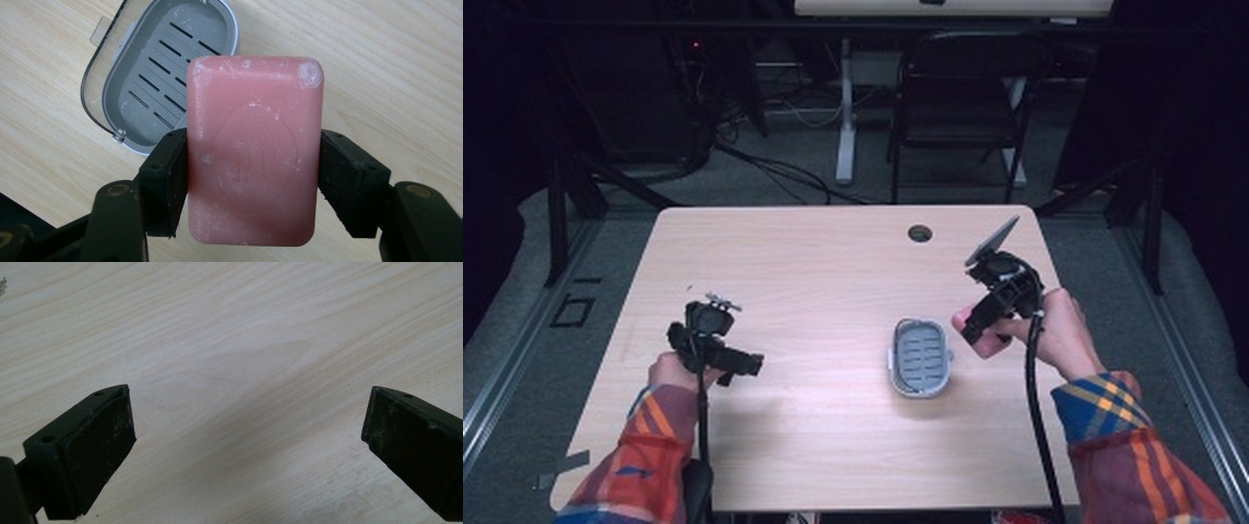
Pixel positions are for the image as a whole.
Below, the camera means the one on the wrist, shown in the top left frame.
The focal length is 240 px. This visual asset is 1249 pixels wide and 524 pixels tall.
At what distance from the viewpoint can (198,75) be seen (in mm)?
85

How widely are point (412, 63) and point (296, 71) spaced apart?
0.18m

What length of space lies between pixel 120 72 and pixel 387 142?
238 mm

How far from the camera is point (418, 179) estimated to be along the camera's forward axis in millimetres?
212

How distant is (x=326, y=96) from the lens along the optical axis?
21.1 cm

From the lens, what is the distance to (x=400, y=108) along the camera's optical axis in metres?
0.21

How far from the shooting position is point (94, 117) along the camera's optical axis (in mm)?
175

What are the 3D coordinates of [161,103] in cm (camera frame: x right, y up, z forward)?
(-5.5, 2.1, 18.9)

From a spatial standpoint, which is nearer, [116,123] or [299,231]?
[299,231]

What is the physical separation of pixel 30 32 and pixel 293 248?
331mm

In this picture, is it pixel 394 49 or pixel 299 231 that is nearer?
pixel 299 231

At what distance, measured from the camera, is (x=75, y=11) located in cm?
22.1

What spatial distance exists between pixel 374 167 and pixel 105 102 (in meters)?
0.19

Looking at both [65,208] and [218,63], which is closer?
[218,63]

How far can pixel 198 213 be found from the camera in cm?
9.2

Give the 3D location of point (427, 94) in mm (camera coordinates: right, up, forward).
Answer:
(169, 31, 202)

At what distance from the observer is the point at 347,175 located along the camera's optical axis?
0.245 ft
